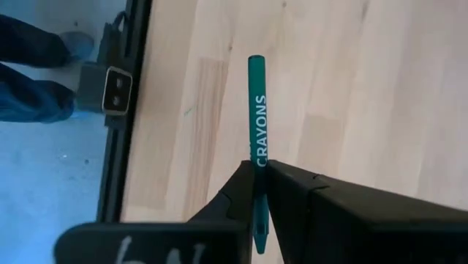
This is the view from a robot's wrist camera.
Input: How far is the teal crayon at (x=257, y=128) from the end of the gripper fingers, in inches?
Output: 0.9 in
